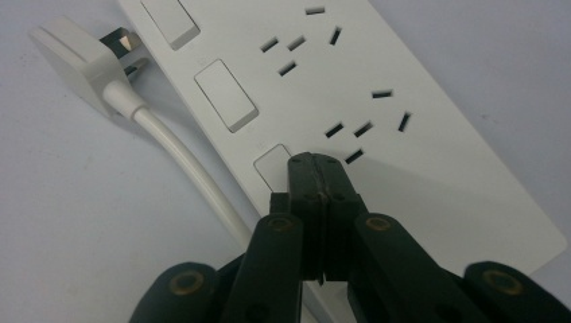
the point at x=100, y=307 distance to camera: 14.0 centimeters
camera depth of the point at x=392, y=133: 11.1 centimeters
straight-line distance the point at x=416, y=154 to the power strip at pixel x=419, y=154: 0.1 centimeters
